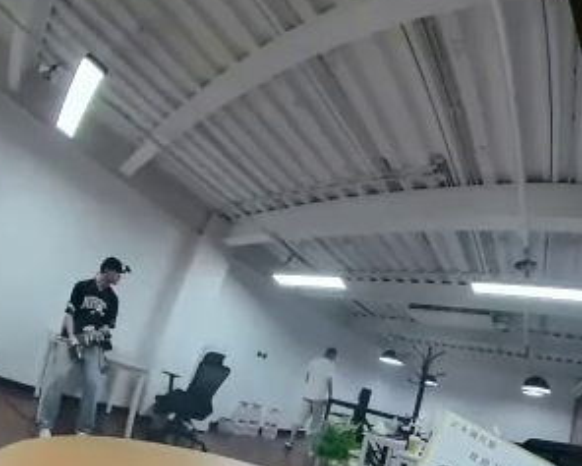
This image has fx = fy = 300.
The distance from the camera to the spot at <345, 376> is 475 centimetres.
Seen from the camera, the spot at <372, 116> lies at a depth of 231 centimetres.
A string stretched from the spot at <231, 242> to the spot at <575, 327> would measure 542 centimetres.
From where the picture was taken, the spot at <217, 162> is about 371 centimetres away.
